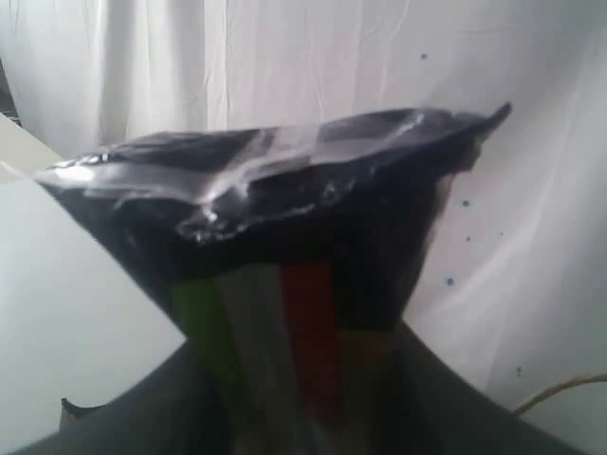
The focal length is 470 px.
1. Looking at this photo, what's the depth of the spot at (x=488, y=94) (inches)?
About 17.3 inches
2. is the spot at (x=542, y=274) behind the spot at (x=277, y=45) depth-wise
No
3. Camera-to-spot at (x=491, y=238) range (inches)?
About 21.0 inches
4. Find the depth of the spot at (x=524, y=79). I need it in inches.
About 16.1 inches
